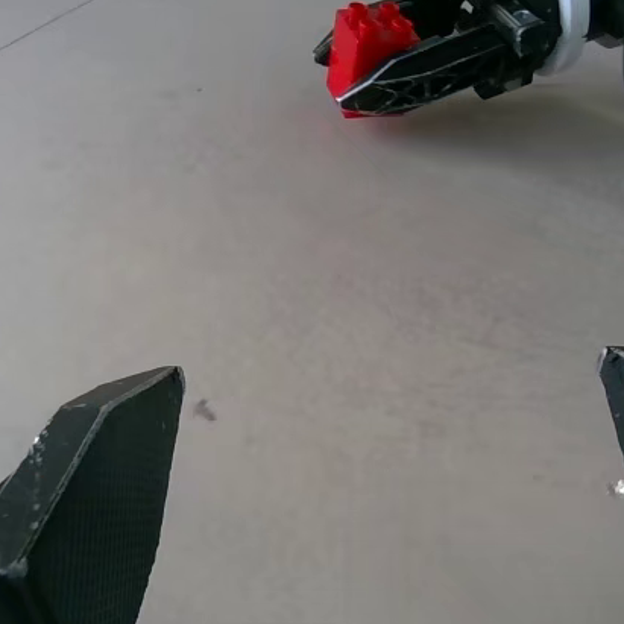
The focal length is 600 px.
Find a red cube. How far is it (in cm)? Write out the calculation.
Location: (369, 52)
Opposite edges: (328, 62), (398, 12)
Size in the image = √((398 − 328)² + (62 − 12)²) = 86 px
Actual size ≈ 3.9 cm
Depth = focal length × actual size ÷ size in the image = 600 × 3.9 ÷ 86 = 27.2 cm
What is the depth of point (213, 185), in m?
0.26
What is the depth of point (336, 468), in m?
0.17
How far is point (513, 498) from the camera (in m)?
0.17
